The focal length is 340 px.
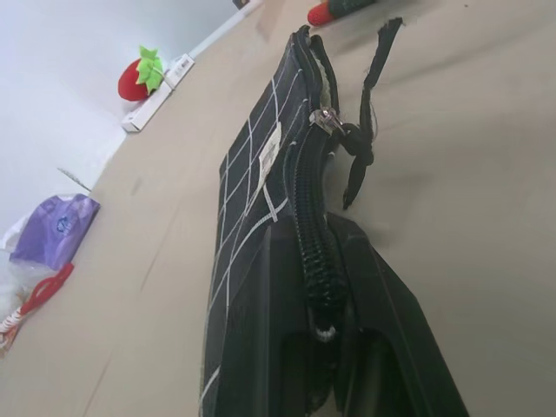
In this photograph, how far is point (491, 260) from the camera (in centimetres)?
11.0

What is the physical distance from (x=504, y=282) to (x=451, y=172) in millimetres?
52

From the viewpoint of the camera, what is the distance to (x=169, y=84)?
69.0 centimetres

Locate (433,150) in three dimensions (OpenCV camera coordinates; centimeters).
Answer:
(7.0, -2.7, 15.2)

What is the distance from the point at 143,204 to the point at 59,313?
0.516 feet

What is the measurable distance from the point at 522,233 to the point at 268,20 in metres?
0.502

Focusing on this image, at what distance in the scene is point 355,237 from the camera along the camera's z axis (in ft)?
0.245

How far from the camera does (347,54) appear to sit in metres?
0.266

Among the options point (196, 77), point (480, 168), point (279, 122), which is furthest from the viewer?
point (196, 77)

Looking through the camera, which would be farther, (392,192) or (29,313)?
(29,313)

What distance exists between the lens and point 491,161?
131 mm

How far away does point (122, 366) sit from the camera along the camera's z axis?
232 mm

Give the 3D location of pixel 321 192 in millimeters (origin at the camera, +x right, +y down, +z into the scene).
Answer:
(11, -4, 84)

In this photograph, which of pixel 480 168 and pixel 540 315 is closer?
pixel 540 315

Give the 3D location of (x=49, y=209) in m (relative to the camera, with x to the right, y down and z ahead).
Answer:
(-0.335, -0.001, 0.498)

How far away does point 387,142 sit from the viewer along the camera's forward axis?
173mm

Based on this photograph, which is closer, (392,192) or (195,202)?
(392,192)

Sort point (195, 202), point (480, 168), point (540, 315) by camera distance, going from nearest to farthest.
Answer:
point (540, 315) < point (480, 168) < point (195, 202)

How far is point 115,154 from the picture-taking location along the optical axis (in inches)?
28.17

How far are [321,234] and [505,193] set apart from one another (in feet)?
0.281

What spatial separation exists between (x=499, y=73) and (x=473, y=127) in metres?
0.033

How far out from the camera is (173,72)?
69.6cm
